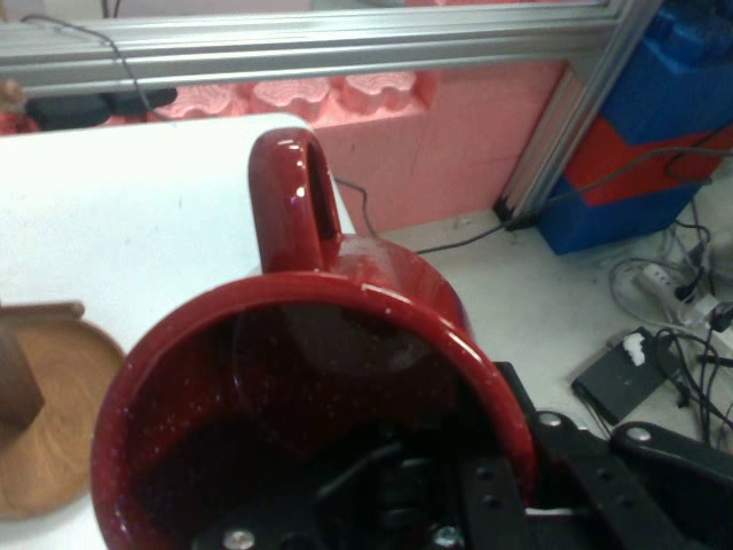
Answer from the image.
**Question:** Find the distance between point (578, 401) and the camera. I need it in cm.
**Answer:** 124.4 cm

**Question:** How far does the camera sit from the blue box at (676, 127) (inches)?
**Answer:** 46.9 in

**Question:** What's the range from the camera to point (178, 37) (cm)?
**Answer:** 82.9 cm

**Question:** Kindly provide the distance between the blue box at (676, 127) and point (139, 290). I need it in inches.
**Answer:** 39.0 in

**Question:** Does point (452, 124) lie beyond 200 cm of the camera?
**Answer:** No

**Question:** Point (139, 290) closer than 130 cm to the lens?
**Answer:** Yes

